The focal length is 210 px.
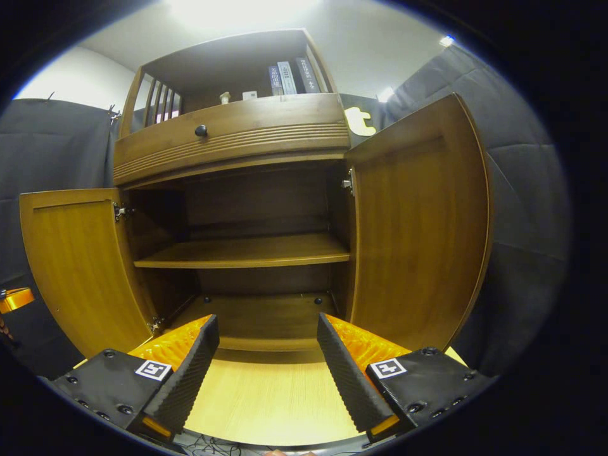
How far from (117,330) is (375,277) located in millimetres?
573

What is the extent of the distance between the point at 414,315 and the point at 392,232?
0.380 feet

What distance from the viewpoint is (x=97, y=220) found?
0.878 ft

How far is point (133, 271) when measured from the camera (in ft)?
1.25

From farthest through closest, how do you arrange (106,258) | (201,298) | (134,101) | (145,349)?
(201,298)
(134,101)
(106,258)
(145,349)

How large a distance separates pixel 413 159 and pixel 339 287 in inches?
19.49

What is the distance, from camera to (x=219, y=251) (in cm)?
48.8

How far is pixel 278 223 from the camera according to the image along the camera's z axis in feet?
2.43

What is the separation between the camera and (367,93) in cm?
111.6

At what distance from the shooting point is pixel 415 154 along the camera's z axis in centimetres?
16.4

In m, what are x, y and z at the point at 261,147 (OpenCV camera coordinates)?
(-0.073, -0.169, 0.340)

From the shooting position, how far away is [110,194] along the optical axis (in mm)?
305

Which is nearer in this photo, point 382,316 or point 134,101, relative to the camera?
point 382,316

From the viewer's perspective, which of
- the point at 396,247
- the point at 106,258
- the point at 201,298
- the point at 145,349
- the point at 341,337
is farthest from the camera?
the point at 201,298

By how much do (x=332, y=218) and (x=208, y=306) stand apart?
590 millimetres

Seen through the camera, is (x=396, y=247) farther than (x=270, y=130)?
No

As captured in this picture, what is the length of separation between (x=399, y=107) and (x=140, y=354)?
144.4 cm

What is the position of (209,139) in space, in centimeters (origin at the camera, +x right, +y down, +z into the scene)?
(-17.5, -20.1, 33.2)

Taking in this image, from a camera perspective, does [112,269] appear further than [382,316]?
Yes

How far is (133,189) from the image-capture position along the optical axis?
1.276 ft

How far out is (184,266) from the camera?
1.273 feet

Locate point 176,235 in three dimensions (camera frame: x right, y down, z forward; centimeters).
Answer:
(-45.7, 2.8, 62.9)

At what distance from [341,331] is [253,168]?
38.1cm
